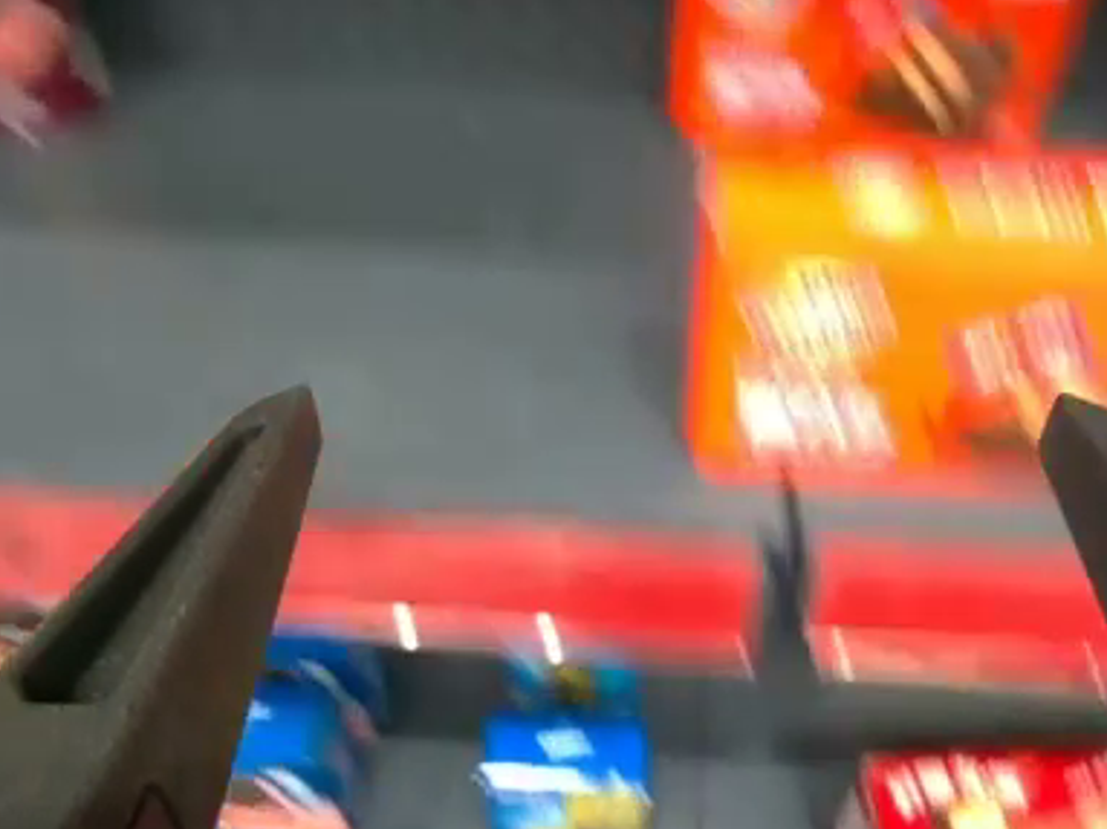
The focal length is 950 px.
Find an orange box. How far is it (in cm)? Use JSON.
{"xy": [885, 33], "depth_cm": 45.0}
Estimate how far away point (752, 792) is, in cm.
62.9
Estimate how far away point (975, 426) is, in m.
0.32
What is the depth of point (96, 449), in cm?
33.4
